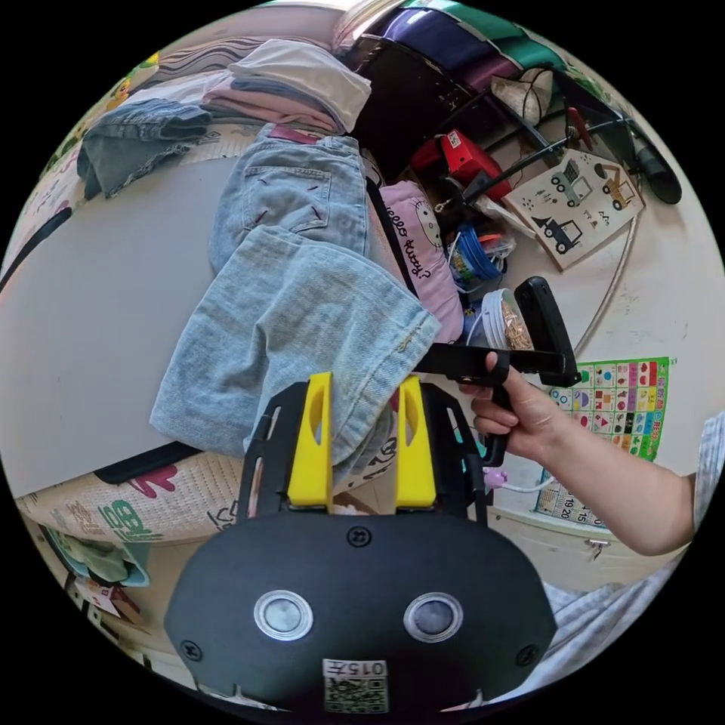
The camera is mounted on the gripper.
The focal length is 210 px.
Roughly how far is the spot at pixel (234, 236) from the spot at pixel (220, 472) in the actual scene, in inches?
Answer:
About 13.0 inches
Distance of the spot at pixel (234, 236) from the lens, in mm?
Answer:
About 233 millimeters
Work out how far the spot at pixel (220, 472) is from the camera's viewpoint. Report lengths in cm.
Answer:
About 22.5 centimeters
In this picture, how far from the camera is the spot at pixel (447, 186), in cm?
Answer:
About 76.6 centimeters
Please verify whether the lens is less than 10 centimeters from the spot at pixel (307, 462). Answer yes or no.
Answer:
Yes
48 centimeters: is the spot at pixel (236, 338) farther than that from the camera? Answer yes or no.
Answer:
No
